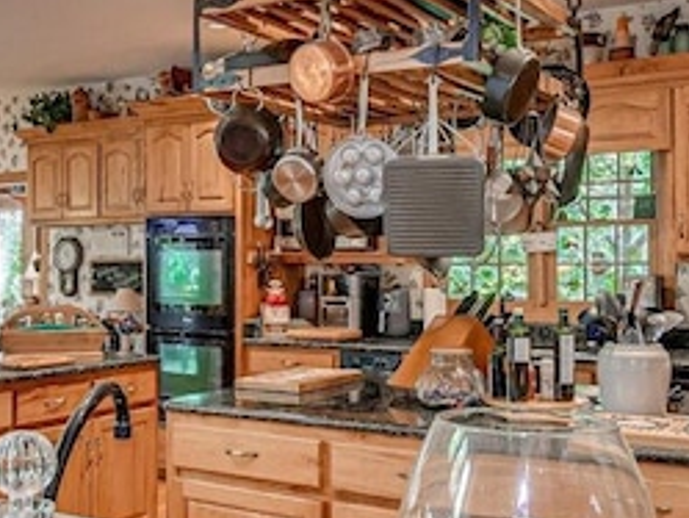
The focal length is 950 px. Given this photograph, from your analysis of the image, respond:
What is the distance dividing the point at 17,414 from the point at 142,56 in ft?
9.50

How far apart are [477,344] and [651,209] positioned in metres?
2.19

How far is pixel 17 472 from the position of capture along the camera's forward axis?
37.3 inches

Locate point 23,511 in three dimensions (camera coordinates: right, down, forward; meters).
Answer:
(-0.32, 0.25, 0.93)

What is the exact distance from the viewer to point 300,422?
2763 millimetres

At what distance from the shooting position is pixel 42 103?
21.6ft

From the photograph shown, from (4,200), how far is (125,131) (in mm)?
2382

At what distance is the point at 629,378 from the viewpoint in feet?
8.94

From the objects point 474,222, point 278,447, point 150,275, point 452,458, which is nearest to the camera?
point 452,458

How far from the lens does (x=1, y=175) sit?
756cm

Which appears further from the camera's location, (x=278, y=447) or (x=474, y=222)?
(x=278, y=447)

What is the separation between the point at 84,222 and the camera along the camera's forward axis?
20.9ft

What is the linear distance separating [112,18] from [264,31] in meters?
2.59

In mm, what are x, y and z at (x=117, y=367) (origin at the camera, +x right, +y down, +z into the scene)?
(-998, 468, 4113)

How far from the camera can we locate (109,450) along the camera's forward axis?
4016mm

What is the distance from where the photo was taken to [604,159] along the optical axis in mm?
4996

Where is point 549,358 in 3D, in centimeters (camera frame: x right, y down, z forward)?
(60, 29, 290)

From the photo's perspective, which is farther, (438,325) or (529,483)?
(438,325)

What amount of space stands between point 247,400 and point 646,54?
9.69ft

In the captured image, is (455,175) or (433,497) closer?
(433,497)

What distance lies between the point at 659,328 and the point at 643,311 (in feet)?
1.47

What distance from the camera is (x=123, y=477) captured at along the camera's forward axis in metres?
4.13

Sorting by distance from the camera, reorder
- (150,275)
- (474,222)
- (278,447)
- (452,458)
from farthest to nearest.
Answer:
(150,275) → (278,447) → (474,222) → (452,458)
